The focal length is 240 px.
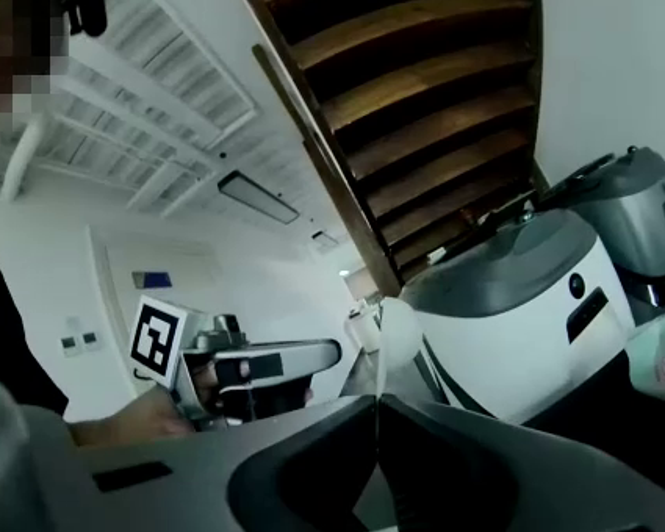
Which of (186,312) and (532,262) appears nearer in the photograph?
(186,312)

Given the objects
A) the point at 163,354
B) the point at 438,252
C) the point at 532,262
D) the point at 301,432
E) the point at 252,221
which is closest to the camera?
the point at 301,432

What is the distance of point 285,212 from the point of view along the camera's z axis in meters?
2.621

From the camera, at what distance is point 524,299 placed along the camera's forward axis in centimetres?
33.6

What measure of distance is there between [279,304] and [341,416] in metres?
2.760

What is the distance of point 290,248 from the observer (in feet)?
12.485

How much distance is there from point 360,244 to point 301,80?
1.054m

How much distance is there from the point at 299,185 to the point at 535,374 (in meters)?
2.889

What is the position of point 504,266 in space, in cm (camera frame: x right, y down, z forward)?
(31.7, -0.2, 36.6)

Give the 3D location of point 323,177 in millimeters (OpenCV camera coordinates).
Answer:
(-78, -636, 1670)

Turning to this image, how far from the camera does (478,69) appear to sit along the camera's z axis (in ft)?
2.626

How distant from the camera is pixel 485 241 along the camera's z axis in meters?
0.488

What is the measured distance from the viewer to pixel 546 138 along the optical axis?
101.6 centimetres

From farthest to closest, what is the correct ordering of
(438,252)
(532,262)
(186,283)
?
1. (186,283)
2. (438,252)
3. (532,262)

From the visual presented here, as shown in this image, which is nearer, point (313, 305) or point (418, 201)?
point (418, 201)

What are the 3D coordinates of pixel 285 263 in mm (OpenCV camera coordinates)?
(-669, -36, 3392)

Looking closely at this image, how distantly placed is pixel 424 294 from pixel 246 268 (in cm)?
228.3

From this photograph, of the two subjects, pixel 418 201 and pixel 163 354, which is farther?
pixel 418 201

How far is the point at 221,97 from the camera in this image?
1.326 meters

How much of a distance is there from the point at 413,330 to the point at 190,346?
18.6 centimetres

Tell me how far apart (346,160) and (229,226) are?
1.921 meters

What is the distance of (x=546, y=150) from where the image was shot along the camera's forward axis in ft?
3.533

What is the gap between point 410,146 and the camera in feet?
3.591
